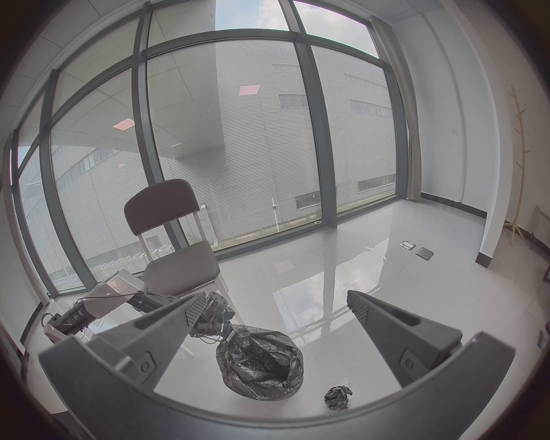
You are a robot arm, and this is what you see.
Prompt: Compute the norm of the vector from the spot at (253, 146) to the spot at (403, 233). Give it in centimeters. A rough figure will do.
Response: 158 cm

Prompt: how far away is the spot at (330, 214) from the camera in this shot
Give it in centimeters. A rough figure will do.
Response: 146 cm

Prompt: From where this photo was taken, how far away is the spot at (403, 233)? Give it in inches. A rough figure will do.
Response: 44 in

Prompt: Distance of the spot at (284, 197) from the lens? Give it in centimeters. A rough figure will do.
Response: 141 cm

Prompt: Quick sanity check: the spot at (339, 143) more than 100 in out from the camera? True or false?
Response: False

